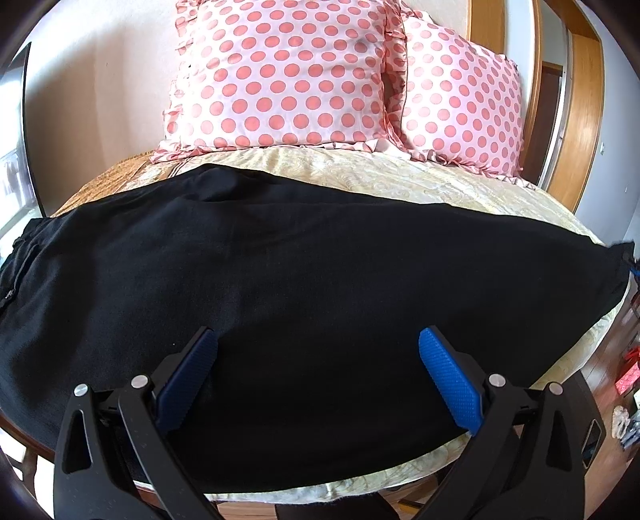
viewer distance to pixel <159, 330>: 106 millimetres
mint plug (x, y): no mint plug in this image
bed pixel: <420, 176>
